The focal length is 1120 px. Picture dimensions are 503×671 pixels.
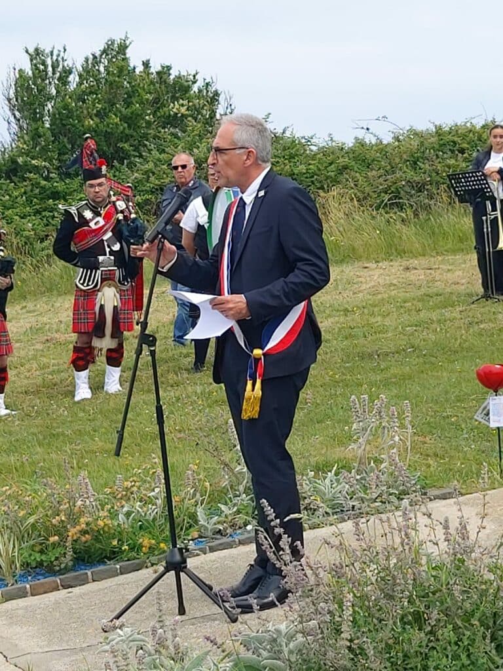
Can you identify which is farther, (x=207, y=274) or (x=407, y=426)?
(x=407, y=426)

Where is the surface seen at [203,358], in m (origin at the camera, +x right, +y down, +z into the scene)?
(-0.46, 0.22, 10.80)

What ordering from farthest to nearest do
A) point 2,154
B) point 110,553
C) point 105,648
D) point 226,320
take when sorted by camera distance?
point 2,154, point 110,553, point 226,320, point 105,648

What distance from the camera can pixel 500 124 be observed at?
12672 mm

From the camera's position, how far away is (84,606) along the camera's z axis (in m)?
4.88

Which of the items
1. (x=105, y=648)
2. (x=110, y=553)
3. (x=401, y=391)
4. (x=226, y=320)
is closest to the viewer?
(x=105, y=648)

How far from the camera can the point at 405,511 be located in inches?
145

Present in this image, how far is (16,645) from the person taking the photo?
450 cm

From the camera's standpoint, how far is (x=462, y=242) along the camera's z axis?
57.4 ft

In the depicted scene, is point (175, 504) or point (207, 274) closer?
point (207, 274)

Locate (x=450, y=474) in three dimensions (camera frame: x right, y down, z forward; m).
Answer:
(1.14, 0.80, 6.44)

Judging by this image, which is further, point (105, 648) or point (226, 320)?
point (226, 320)

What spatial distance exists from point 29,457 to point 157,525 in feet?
7.57

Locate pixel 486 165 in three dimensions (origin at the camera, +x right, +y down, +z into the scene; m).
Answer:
(2.62, -1.89, 12.46)

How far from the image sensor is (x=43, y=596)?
5098mm

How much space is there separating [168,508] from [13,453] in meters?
3.54

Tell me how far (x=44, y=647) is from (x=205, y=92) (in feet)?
83.9

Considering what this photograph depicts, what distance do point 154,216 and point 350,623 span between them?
1760cm

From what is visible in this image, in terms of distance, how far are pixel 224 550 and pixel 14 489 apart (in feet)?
4.36

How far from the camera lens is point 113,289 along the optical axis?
32.3 feet

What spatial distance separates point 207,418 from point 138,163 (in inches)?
643

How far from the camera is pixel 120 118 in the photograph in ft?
80.7

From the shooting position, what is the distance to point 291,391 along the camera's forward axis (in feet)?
15.2
